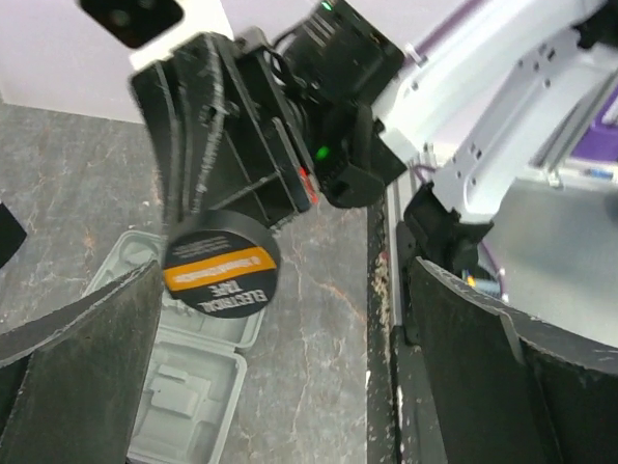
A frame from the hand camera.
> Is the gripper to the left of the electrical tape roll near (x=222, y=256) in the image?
no
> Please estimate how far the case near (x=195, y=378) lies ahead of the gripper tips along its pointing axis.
Something like 84mm.
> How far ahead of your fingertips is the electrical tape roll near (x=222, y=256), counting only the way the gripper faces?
Approximately 10mm.
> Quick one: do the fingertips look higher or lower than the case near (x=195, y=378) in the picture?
In the picture, the fingertips appear higher than the case near (x=195, y=378).
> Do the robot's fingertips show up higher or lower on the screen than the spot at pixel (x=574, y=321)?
The robot's fingertips are higher in the picture.
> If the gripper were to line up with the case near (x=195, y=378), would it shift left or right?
Should be left.
